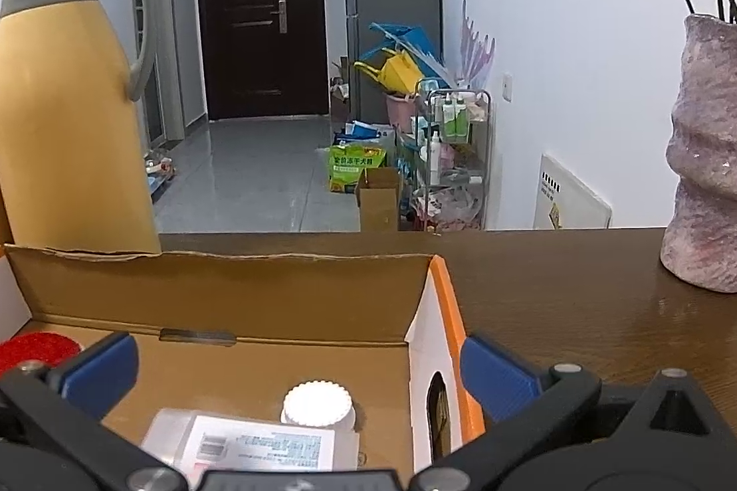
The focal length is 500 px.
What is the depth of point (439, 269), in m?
0.274
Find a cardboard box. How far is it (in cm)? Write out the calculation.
Location: (379, 185)
Opposite edges: (356, 199), (399, 199)
Apparent size = 399 - 356 = 43 px
Physical size: about 18.0 cm
Distance from the camera = focal length * physical size / apparent size = 500 * 18.0 / 43 = 209.3 cm
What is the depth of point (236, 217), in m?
2.632
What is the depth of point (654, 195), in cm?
75.2
